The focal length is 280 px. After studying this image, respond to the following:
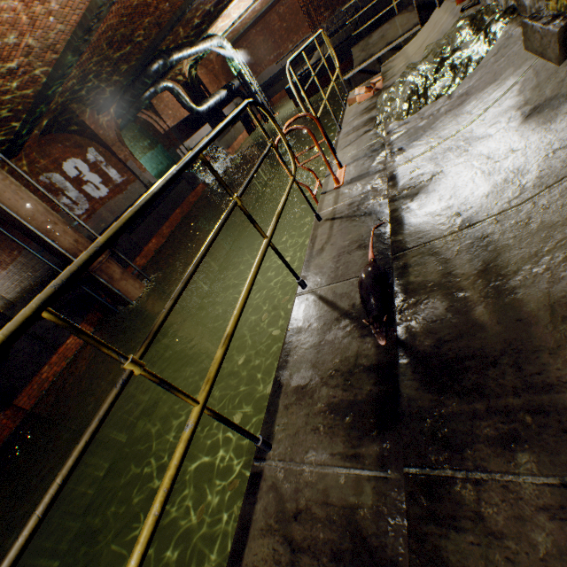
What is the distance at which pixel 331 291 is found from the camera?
2189mm

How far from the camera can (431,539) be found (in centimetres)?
92

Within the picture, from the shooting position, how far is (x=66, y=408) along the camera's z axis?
8656 millimetres

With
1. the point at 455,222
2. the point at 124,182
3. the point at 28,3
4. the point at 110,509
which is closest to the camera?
the point at 455,222

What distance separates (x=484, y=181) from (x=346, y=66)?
1851 cm

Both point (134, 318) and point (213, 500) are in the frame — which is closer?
point (213, 500)

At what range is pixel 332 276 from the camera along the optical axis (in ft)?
7.57

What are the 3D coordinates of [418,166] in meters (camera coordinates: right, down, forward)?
(1.17, -1.02, 2.46)

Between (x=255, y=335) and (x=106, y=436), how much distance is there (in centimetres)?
593

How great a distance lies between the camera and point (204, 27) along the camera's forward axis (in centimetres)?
1401

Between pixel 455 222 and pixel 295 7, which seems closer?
pixel 455 222

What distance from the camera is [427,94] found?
10.4 ft

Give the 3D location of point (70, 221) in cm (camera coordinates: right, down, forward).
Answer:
(-901, -264, 1198)

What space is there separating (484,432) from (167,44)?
60.0 feet

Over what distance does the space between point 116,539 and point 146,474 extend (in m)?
1.57

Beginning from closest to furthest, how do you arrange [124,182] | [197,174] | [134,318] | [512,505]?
[512,505]
[134,318]
[124,182]
[197,174]

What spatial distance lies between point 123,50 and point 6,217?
7.34 m

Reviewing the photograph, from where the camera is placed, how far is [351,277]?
2.17 metres

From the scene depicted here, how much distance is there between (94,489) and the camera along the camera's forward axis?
8875mm

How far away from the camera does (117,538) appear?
312 inches

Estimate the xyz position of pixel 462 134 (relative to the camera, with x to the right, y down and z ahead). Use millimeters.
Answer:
(1459, -1220, 2316)

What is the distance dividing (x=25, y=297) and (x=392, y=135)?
22145 mm

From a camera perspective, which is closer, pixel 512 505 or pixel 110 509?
pixel 512 505
